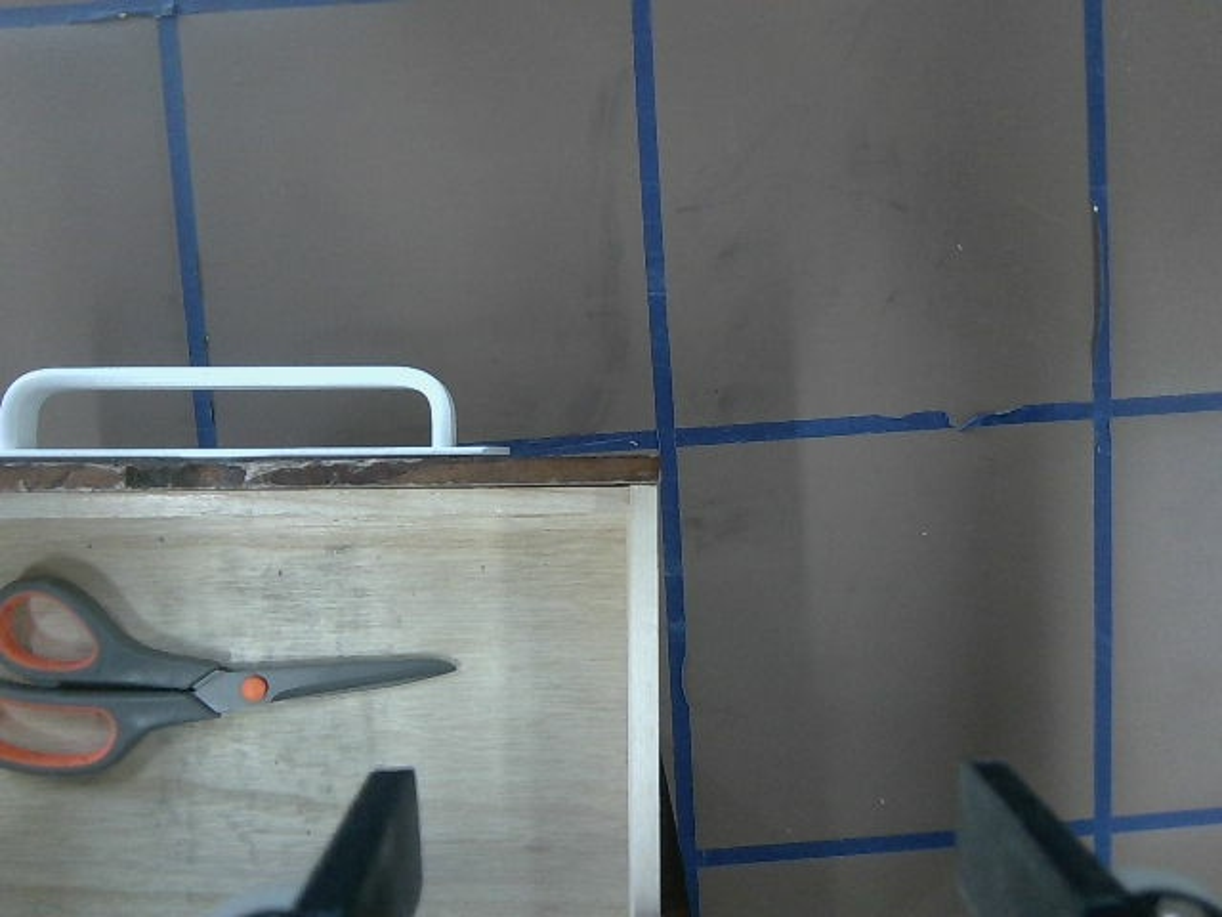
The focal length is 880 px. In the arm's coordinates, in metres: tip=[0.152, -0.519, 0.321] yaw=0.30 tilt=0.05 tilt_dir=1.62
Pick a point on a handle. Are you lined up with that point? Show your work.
Handle: at (35, 386)
Spot straight below the gripper: (642, 597)
Error right in the picture: about -0.225 m
Error up in the picture: about 0.081 m
Picture right, in the arm's axes = (cos(yaw), sin(yaw)) = (cos(0.30), sin(0.30)) = (0.955, 0.296)
Picture up, in the arm's axes = (-sin(yaw), cos(yaw)) = (-0.296, 0.955)
Move = error right * picture right + error up * picture up = -0.225 * (0.955, 0.296) + 0.081 * (-0.296, 0.955) = (-0.239, 0.011) m
Goal = tip + move = (0.152, -0.519) + (-0.239, 0.011) = (-0.087, -0.508) m
Length of the move = sqrt((-0.239)^2 + 0.011^2) = 0.239 m
Lined up (within 0.02 m)? 0.239 >= 0.02, so no
